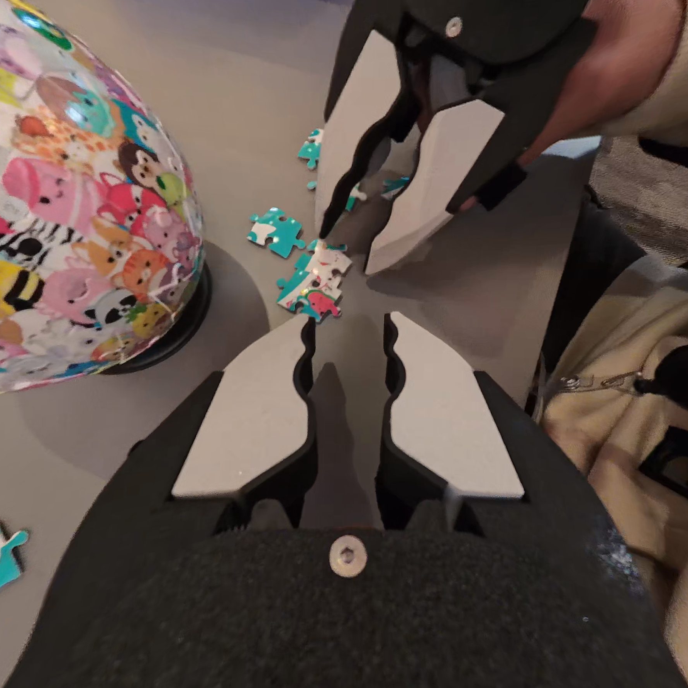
| the spot at 60,540 behind the spot at 211,458 (depth) | 7.7 cm |
| Distance (the spot at 536,146, the spot at 104,252) | 18.3 cm |
| nearer the camera, the spot at 517,202 or the spot at 488,168 | The spot at 488,168 |
| closest between the spot at 536,146 and the spot at 456,397 | The spot at 456,397 |
| distance the spot at 60,540 to the spot at 211,458 | 14.1 cm |
| depth at the spot at 104,252 | 9.1 cm |
